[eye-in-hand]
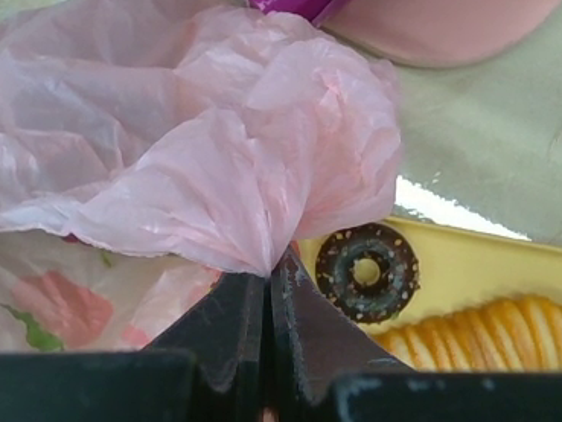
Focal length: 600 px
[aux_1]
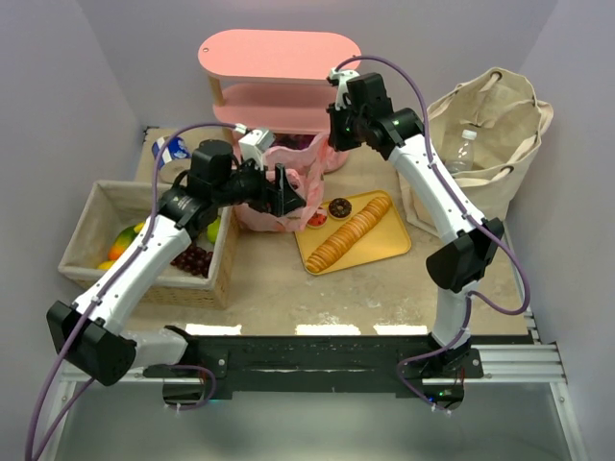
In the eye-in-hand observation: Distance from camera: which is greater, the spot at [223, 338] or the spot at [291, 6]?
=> I'd go with the spot at [291, 6].
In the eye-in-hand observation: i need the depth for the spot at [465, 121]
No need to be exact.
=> Its depth is about 409 millimetres.
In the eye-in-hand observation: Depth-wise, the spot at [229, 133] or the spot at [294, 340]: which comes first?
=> Closer: the spot at [294, 340]
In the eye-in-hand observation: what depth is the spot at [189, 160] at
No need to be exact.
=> Looks like 132 millimetres.
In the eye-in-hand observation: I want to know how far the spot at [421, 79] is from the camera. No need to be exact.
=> Estimated at 411 millimetres.
